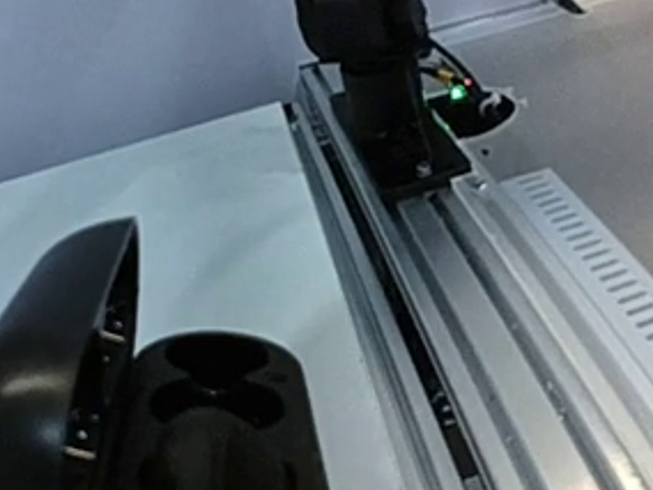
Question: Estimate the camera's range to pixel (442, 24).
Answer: 81.1 cm

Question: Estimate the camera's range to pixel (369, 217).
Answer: 54.3 cm

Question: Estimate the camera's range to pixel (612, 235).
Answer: 45.6 cm

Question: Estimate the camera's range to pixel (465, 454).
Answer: 35.4 cm

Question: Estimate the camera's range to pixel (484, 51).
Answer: 73.7 cm

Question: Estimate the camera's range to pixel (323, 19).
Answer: 53.5 cm

